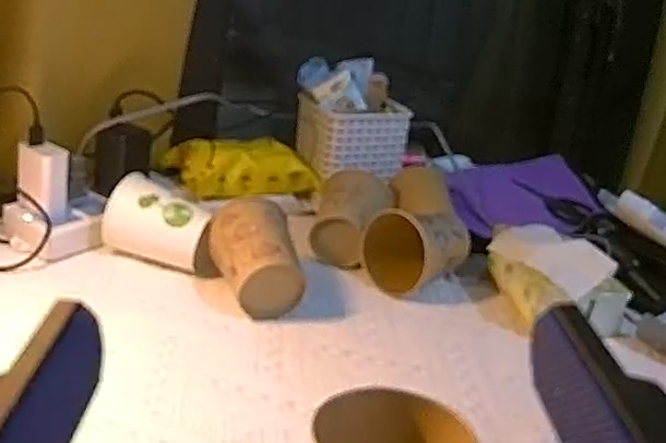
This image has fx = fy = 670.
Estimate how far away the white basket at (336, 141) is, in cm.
73.1
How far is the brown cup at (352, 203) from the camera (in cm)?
64.3
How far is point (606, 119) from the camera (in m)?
1.205
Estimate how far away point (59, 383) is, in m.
0.097
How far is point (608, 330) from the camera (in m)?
0.508
